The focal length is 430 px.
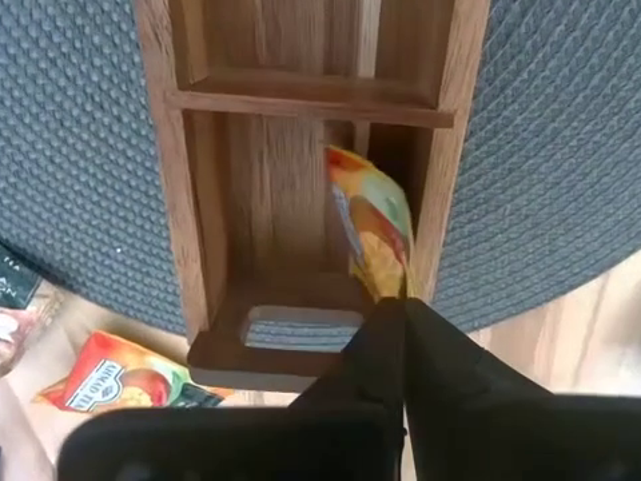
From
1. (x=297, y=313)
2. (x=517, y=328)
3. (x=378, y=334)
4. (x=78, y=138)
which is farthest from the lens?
(x=517, y=328)

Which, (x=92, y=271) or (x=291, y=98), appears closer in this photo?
(x=291, y=98)

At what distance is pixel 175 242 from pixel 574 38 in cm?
14.0

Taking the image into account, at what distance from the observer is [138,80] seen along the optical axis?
0.510ft

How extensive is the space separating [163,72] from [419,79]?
0.237 ft

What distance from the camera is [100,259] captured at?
19.4cm

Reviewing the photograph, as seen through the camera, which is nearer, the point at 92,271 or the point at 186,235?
the point at 186,235

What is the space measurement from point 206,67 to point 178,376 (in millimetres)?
159

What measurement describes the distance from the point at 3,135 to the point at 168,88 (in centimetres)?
10.6

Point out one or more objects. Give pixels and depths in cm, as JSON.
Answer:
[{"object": "orange-yellow tea sachet", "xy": [370, 219], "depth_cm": 11.8}, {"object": "wooden tray", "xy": [199, 201], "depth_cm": 12.3}]

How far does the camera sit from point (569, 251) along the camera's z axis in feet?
0.565

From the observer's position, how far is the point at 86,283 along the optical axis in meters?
0.202

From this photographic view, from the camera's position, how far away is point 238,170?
0.500 feet

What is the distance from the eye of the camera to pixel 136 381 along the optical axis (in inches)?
8.67

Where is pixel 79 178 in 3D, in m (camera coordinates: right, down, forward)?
(-0.093, -0.024, 0.176)

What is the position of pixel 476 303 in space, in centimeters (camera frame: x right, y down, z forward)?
(7.0, 2.9, 18.9)

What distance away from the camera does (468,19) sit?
92mm

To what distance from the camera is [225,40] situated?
0.445ft
